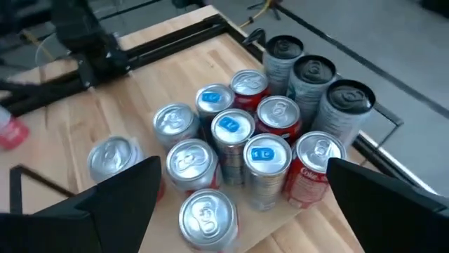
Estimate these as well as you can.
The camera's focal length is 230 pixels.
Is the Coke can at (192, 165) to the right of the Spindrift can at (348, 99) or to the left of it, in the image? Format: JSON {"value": "left"}
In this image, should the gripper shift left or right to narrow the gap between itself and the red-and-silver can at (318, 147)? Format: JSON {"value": "right"}
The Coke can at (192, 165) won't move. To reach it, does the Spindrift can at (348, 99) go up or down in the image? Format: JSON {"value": "down"}
